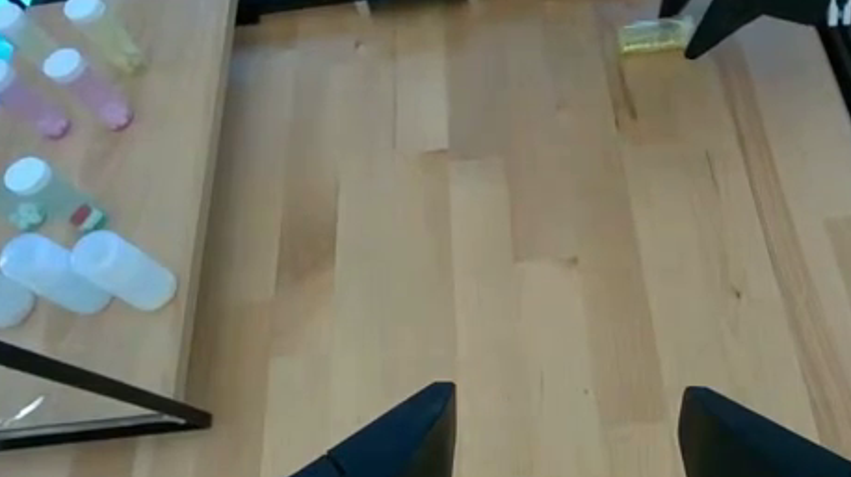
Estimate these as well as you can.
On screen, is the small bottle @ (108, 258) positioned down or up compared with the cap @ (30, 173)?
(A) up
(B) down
B
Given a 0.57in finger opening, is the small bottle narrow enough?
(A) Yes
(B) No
B
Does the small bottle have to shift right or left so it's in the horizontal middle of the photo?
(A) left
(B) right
B
